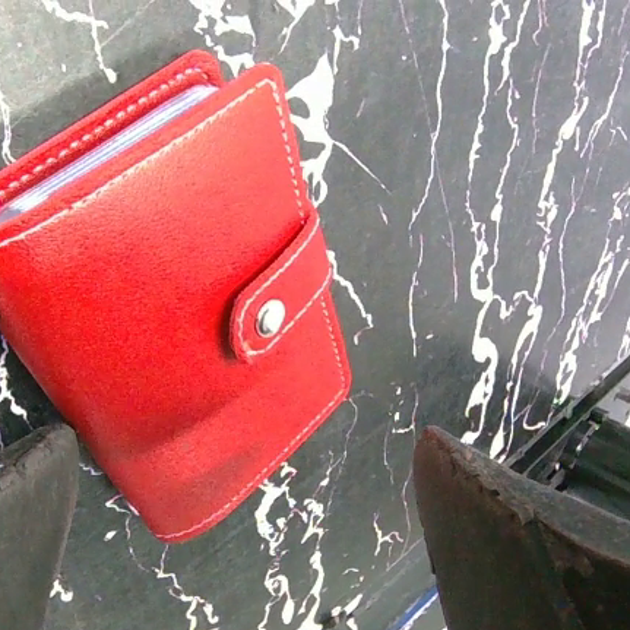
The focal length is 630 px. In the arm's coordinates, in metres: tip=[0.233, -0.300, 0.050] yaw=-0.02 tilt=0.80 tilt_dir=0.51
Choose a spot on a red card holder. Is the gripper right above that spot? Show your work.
Red card holder: at (149, 284)
Going straight down, the gripper lands at: (209, 409)
Error right in the picture ≈ -0.015 m
Error up in the picture ≈ 0.038 m
Picture right, in the arm's axes = (cos(yaw), sin(yaw)) = (cos(-0.02), sin(-0.02)) = (1.000, -0.020)
Picture up, in the arm's axes = (-sin(yaw), cos(yaw)) = (0.020, 1.000)
Move = error right × picture right + error up × picture up = -0.015 × (1.000, -0.020) + 0.038 × (0.020, 1.000) = (-0.014, 0.038) m
Goal = tip + move = (0.233, -0.300) + (-0.014, 0.038) = (0.219, -0.262) m
Length of the move = √((-0.014)² + 0.038²) = 0.040 m
Lined up (within 0.02 m)? 0.040 ≥ 0.02, so no
